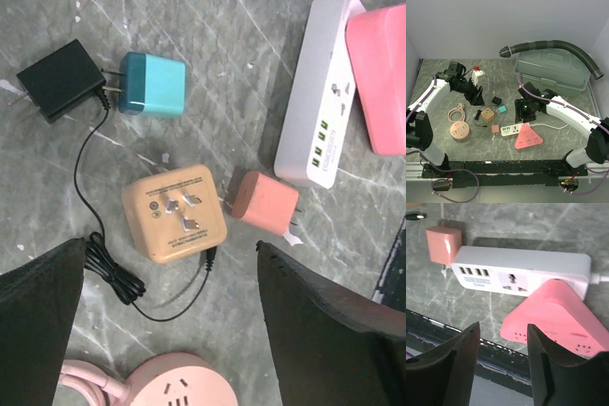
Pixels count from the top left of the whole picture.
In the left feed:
* **the teal adapter located at (152, 83) lateral offset from jaws (millimeters; positive means right):** -18
* **the black plug located at (61, 79) lateral offset from jaws (millimeters; positive means right):** -78
* **the teal adapter located at (152, 83) forward offset from the gripper tips along the gripper's pointing direction (millimeters):** 152
* **remaining stroke from the gripper tips to the tan cube adapter located at (173, 213) (millimeters):** 65
* **the black plug located at (61, 79) distance along gripper axis (millimeters):** 139
